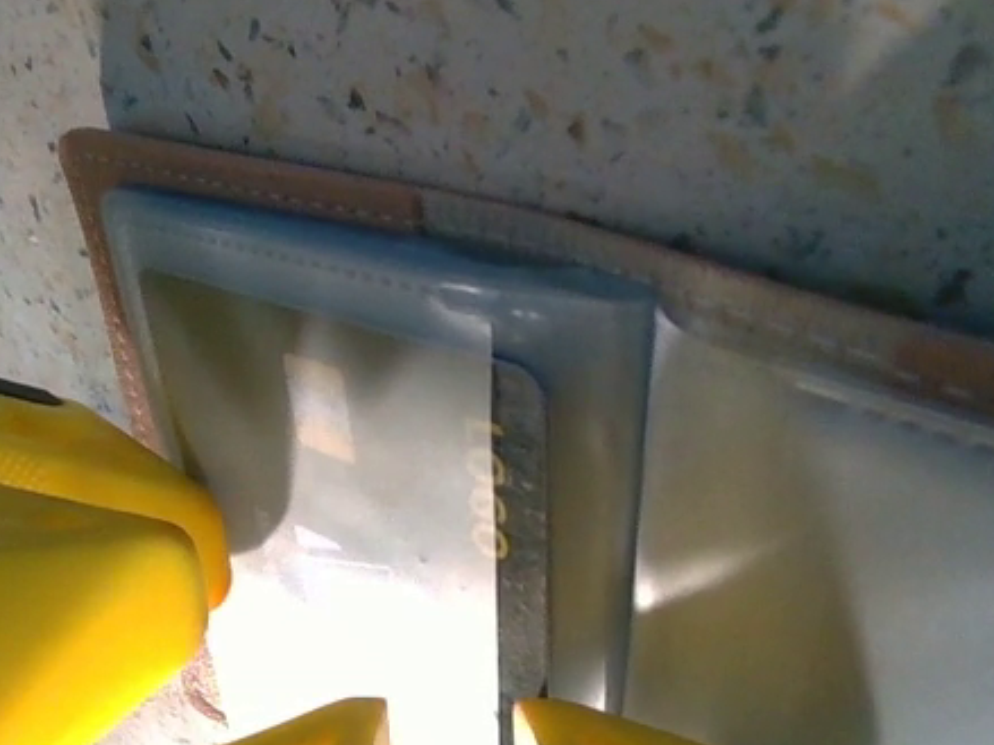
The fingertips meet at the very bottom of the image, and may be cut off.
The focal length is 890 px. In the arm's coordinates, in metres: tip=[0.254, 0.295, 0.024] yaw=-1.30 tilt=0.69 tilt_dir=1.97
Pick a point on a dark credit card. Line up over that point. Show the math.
Dark credit card: pixel (519, 540)
Spot straight below the gripper: (516, 679)
Gap right in the image: about -0.001 m
Gap up in the image: about 0.020 m
Image right, in the arm's axes = (cos(yaw), sin(yaw)) = (cos(-1.30), sin(-1.30)) = (0.267, -0.964)
Image up, in the arm's axes = (-sin(yaw), cos(yaw)) = (0.964, 0.267)
Move = gap right * image right + gap up * image up = -0.001 * (0.267, -0.964) + 0.020 * (0.964, 0.267) = (0.019, 0.006) m
Target = tip + move = (0.254, 0.295) + (0.019, 0.006) = (0.273, 0.301) m
Length of the move = sqrt(0.019^2 + 0.006^2) = 0.01992 m
Lined up to begin with (within 0.02 m)? 0.01992 < 0.02, so yes
